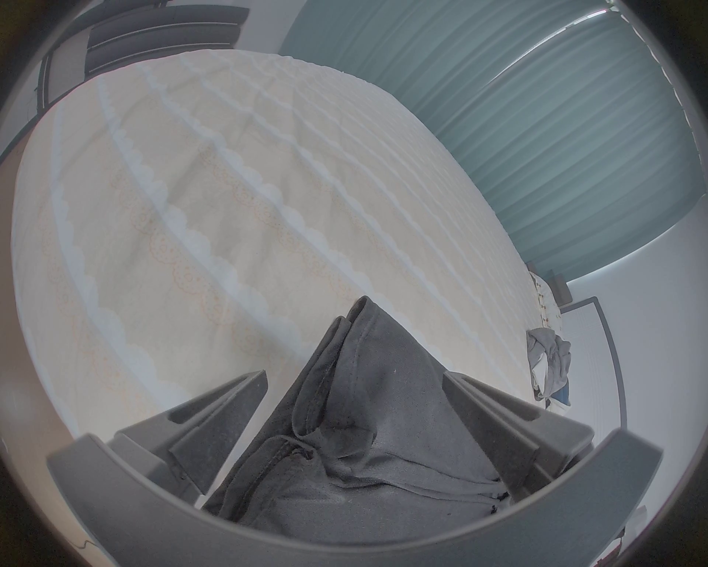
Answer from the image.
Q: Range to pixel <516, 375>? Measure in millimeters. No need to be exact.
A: Around 339 mm.
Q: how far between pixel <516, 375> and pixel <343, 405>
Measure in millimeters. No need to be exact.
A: Around 476 mm.
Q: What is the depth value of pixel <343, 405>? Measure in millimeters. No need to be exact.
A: Around 113 mm.
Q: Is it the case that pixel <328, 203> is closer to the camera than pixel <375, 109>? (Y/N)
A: Y.
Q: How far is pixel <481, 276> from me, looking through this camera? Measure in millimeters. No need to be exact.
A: Around 369 mm.
